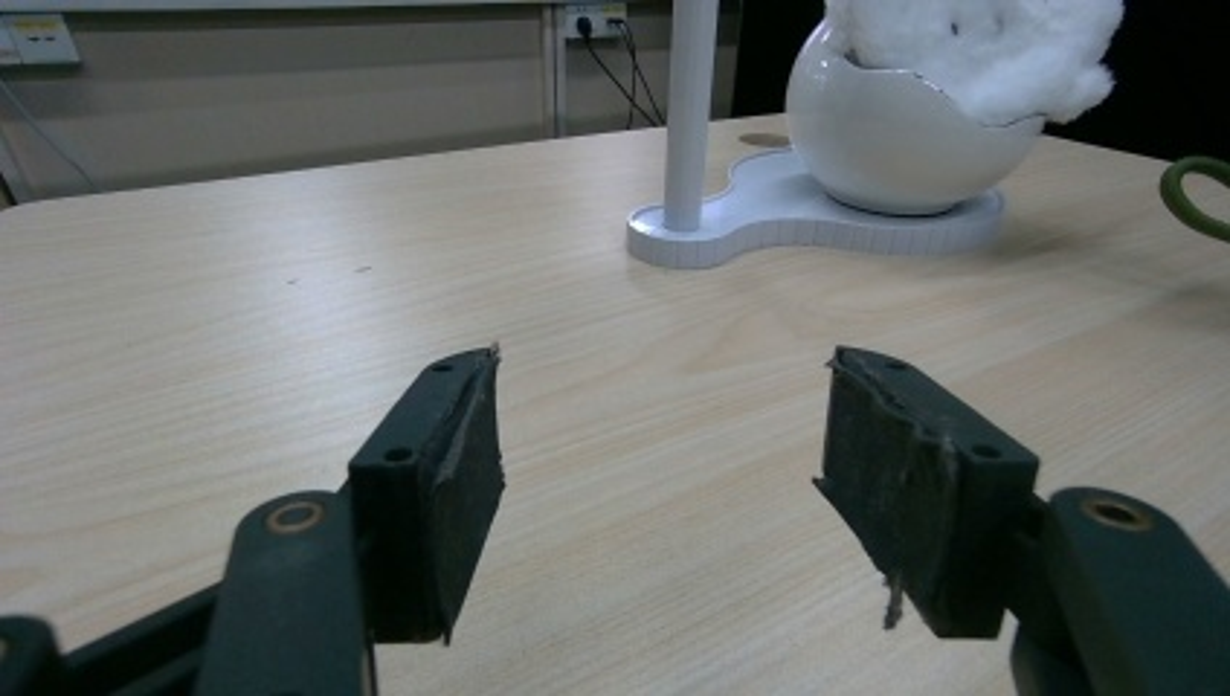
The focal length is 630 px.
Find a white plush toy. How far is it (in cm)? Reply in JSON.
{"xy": [1005, 50], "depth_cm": 31.8}
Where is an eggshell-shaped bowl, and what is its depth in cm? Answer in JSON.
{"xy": [903, 158], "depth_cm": 31.8}
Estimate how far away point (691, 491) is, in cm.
18.8
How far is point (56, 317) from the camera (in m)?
0.27
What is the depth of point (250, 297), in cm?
29.0
